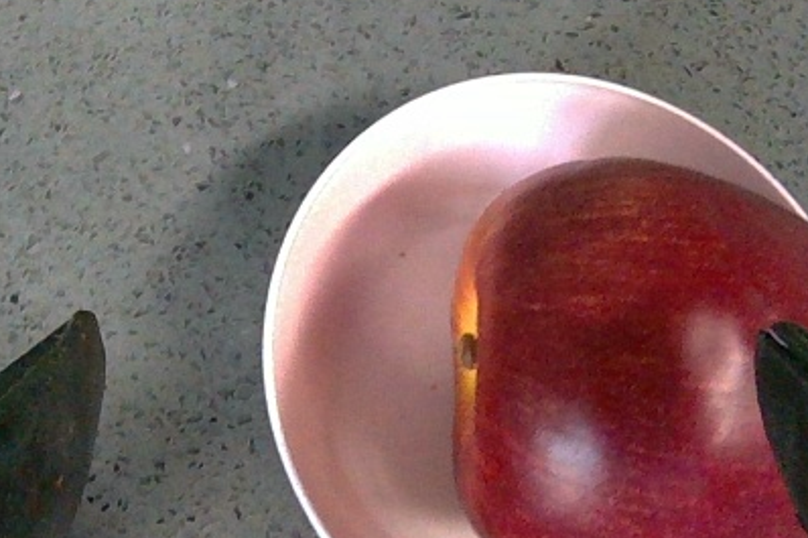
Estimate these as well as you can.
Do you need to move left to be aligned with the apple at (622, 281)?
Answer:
No
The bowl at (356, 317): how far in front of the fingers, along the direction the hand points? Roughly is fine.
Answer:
8 cm
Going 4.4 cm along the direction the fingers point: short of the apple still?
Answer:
No
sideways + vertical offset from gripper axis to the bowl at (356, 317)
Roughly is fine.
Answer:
Left by 1 cm, down by 6 cm
